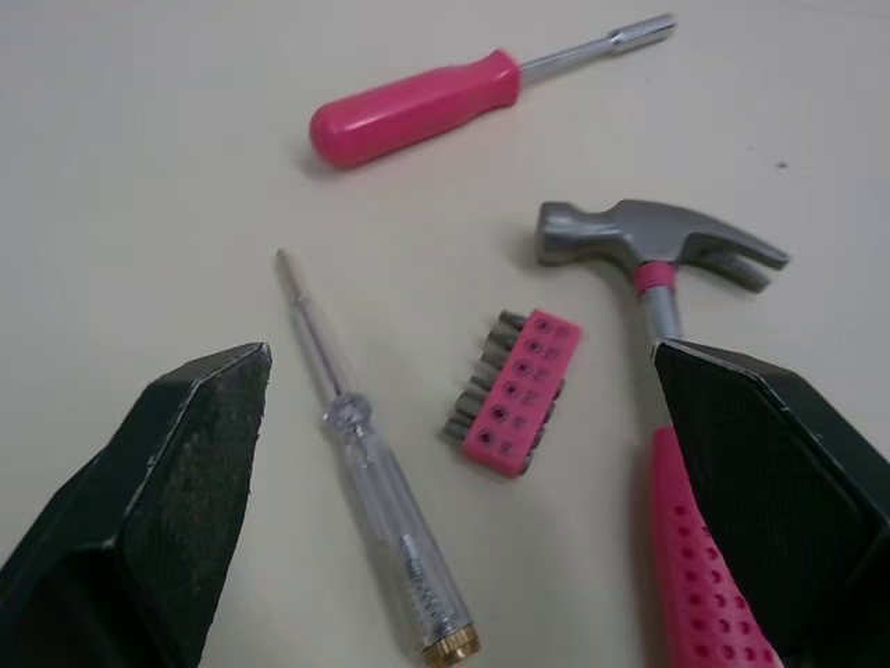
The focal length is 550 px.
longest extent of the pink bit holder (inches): 2
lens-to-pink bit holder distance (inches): 6
